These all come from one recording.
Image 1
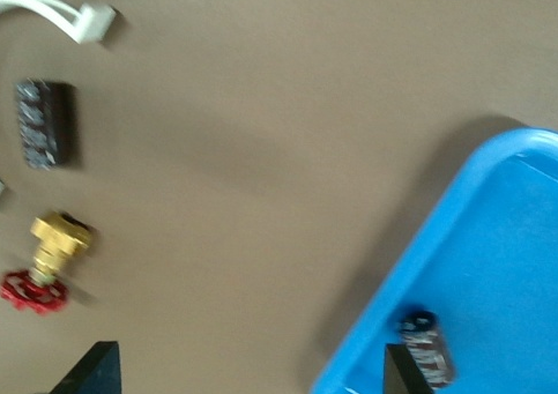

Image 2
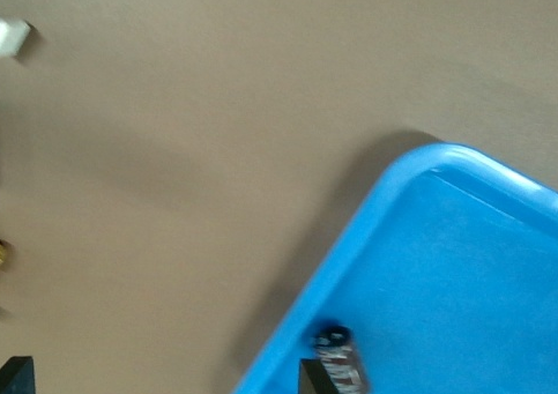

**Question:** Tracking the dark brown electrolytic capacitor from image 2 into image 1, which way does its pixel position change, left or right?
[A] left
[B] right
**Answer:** B

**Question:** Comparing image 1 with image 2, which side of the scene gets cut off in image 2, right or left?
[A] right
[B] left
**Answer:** B

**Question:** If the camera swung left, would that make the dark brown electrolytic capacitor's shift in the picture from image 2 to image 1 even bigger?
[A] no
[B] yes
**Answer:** B

